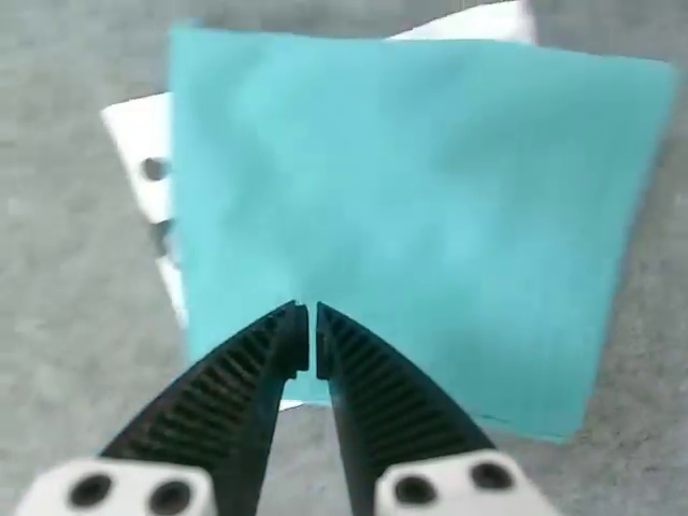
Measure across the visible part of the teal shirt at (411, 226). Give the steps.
True span ≈ 16.6 cm
Edges: (175, 197), (623, 252)
Apparent span = √((623 - 175)² + (252 - 197)²) = 451 px
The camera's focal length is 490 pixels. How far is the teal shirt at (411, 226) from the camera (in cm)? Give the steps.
Depth = focal length · true span / apparent span = 490 · 16.6 / 451 = 18.0 cm
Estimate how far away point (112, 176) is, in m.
0.21
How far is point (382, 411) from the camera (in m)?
0.10
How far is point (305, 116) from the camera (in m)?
0.18
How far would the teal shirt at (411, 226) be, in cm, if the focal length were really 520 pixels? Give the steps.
Depth = focal length · true span / apparent span = 520 · 16.6 / 451 = 19.1 cm
